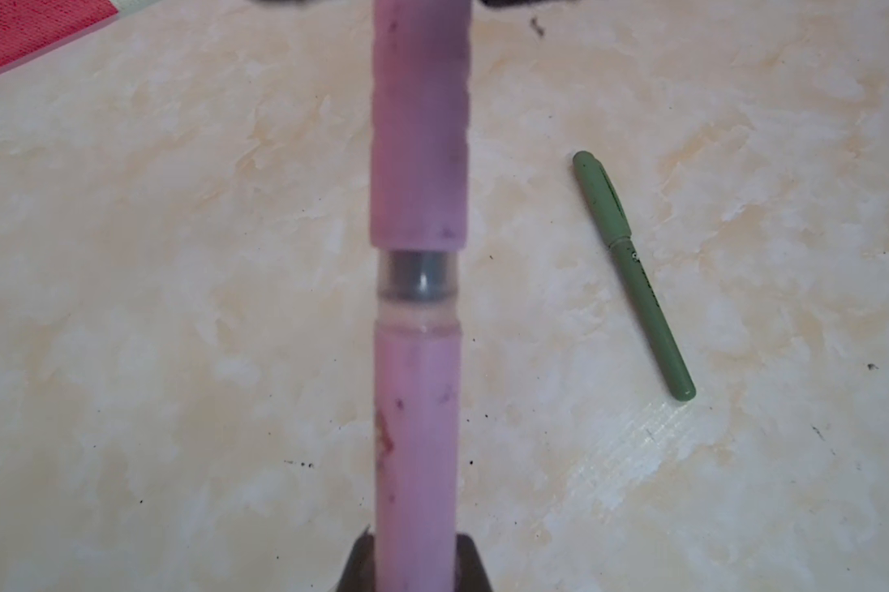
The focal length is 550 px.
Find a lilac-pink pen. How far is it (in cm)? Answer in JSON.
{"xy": [419, 355], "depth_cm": 6.8}
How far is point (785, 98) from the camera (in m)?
0.347
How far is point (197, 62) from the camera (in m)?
0.396
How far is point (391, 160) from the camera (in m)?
0.066
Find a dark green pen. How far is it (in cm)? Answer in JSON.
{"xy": [598, 190], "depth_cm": 31.0}
